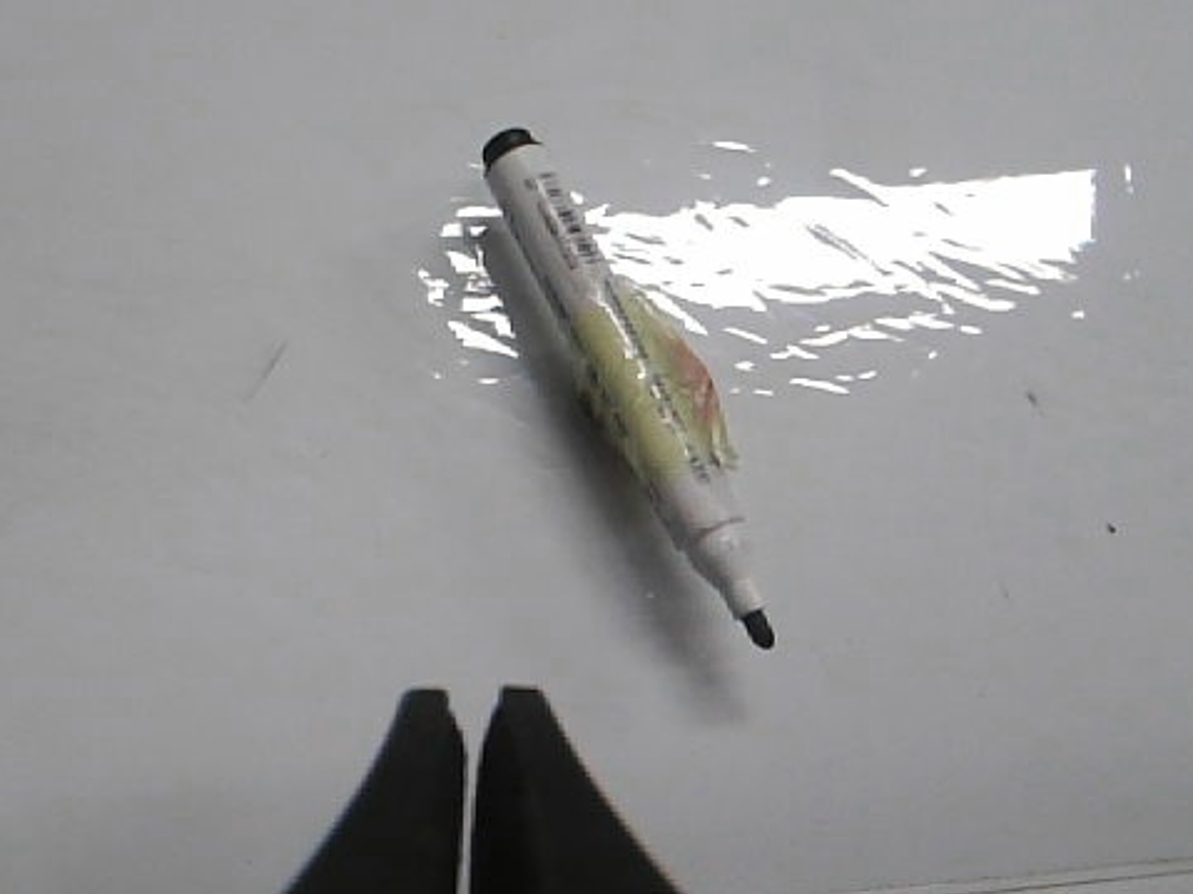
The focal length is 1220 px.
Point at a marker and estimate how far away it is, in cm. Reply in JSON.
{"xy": [646, 379], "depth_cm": 26.3}
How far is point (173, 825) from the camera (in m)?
0.248
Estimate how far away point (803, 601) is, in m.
0.269
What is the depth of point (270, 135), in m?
0.311
